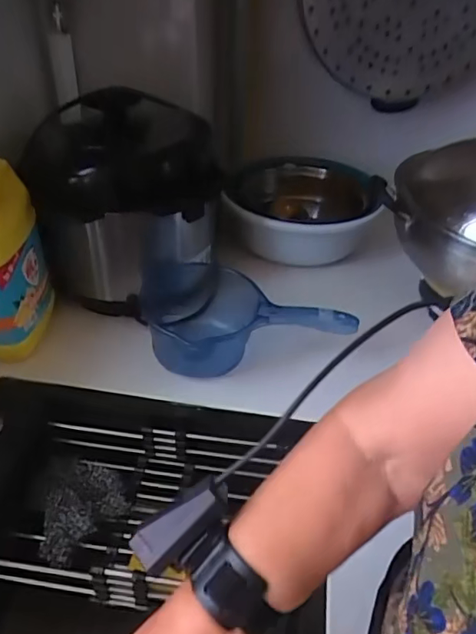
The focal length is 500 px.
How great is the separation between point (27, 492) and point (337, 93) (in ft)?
2.55

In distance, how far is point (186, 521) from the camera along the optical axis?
0.33m

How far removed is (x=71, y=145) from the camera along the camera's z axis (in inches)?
24.33

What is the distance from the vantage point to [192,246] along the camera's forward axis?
700mm

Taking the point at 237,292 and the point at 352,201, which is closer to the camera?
the point at 237,292

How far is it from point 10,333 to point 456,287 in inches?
23.38

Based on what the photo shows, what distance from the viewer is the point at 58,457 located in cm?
63.4

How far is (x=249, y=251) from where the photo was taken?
0.84 metres

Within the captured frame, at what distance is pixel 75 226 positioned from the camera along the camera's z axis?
63.7 cm

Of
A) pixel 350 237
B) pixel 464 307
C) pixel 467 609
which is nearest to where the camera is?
pixel 467 609

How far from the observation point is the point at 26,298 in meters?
0.65

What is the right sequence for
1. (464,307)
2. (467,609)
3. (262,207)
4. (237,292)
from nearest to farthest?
(467,609) < (464,307) < (237,292) < (262,207)

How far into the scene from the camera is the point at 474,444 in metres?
0.23

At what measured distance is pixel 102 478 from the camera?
600mm

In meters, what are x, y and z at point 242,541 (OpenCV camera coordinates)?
(0.003, 0.140, 0.312)

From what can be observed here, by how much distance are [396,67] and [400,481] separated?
0.74 meters

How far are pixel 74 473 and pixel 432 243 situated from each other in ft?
1.85

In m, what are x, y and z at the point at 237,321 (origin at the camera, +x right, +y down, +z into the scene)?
(-0.001, 0.007, 0.736)

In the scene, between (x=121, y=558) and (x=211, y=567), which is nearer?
(x=211, y=567)

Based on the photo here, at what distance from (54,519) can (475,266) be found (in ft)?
1.92

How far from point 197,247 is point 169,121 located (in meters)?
0.20

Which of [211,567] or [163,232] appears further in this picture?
[163,232]

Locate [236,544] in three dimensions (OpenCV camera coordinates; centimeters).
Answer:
(-0.1, 14.3, 31.3)
